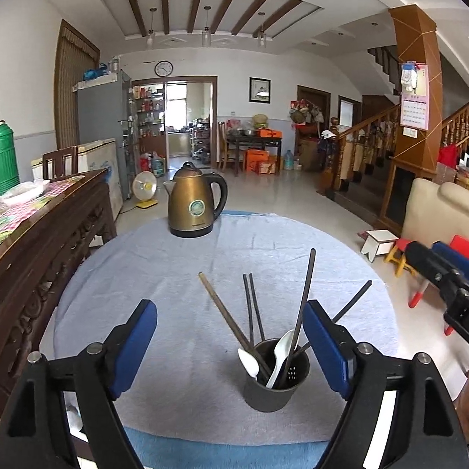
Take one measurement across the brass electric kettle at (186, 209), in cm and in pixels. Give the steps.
Actual size ≈ 22.2 cm
Endpoints: (175, 235), (203, 173)
Size in pixels = √((203 − 175)² + (235 − 173)²) = 68 px
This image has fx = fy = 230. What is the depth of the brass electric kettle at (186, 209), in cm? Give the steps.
Distance from the camera = focal length × actual size / size in pixels = 230 × 22.2 / 68 = 75.1 cm
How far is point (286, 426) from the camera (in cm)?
24.2
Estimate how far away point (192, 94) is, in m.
3.986
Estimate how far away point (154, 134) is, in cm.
408.9
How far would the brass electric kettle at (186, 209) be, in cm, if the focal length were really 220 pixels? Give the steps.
Distance from the camera = focal length × actual size / size in pixels = 220 × 22.2 / 68 = 71.8 cm
